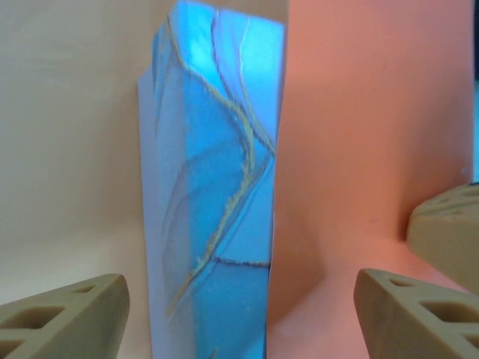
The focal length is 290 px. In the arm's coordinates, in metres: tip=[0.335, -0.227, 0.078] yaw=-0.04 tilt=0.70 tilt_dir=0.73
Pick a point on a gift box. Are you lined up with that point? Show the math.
Gift box: pixel (213, 194)
Going straight down, the gripper lands at: (239, 284)
Offset right in the picture ~ -0.014 m
Offset up in the picture ~ 0.029 m
Picture right, in the arm's axes = (cos(yaw), sin(yaw)) = (cos(-0.04), sin(-0.04)) = (0.999, -0.040)
Picture up, in the arm's axes = (-sin(yaw), cos(yaw)) = (0.040, 0.999)
Move = offset right * picture right + offset up * picture up = -0.014 * (0.999, -0.040) + 0.029 * (0.040, 0.999) = (-0.013, 0.030) m
New position = tip + move = (0.335, -0.227) + (-0.013, 0.030) = (0.322, -0.197) m
Length of the move = sqrt((-0.013)**2 + 0.030**2) = 0.033 m
Lined up (within 0.02 m)? 0.033 >= 0.02, so no
